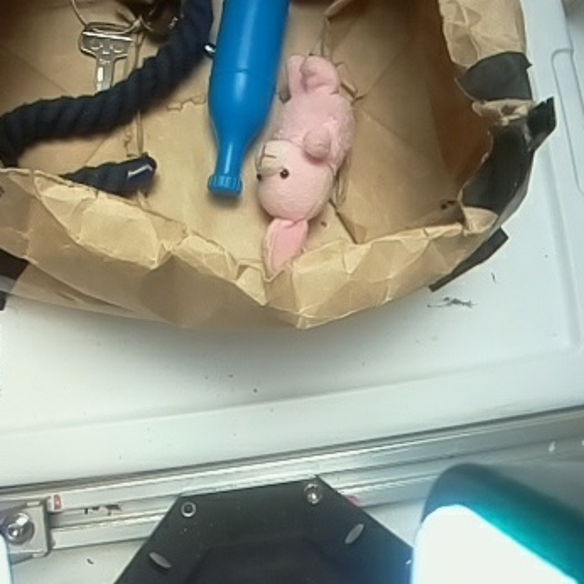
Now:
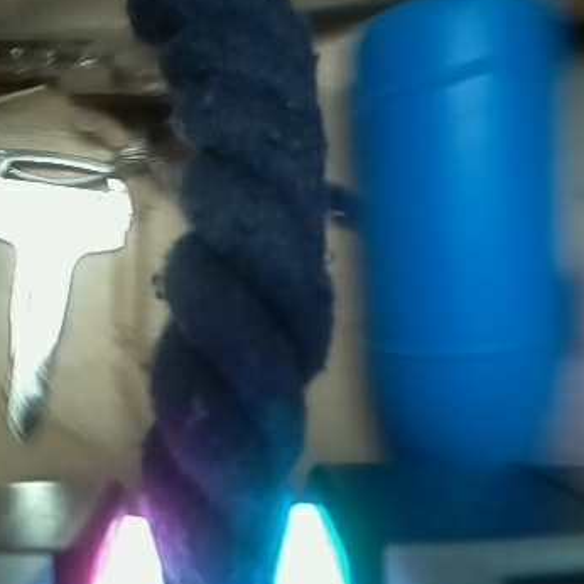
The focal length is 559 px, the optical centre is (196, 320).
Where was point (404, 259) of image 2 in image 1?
[220, 57]
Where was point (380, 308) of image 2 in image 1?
[212, 75]
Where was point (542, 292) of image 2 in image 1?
[261, 68]
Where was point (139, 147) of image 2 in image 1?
[138, 22]
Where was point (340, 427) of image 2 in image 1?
[201, 128]
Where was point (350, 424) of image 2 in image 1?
[205, 127]
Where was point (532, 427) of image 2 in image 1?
[254, 110]
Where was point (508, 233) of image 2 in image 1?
[252, 49]
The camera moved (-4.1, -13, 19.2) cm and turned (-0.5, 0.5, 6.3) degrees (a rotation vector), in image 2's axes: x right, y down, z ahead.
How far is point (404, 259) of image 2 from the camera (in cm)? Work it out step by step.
Same point in image 1: (220, 57)
Lens distortion: small
Without the rotation = (220, 57) rotated by (0.5, -0.5, -6.3) degrees = (186, 50)
Shift in x = 186 − 404 = -218 px
Pixels from centre = 186 − 196 = -10 px
Depth = (focal length × move right − pixels from centre × move ahead) / shift = (559 × (-4.1) − (-10) × 19.2) / (-218) = (-2291.9 − (-192)) / (-218) = -2099.9 / (-218) = 9.6 cm
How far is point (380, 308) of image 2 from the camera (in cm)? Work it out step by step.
Same point in image 1: (212, 75)
Lens distortion: small
Without the rotation = (212, 75) rotated by (0.5, -0.5, -6.3) degrees = (180, 69)
Shift in y = 69 − 308 = -239 px
Pixels from centre = 69 − 320 = -251 px
Depth = (focal length × move down − pixels from centre × move ahead) / shift = (559 × (-13) − (-251) × 19.2) / (-239) = (-7267 − (-4819.2)) / (-239) = -2447.8 / (-239) = 10.2 cm
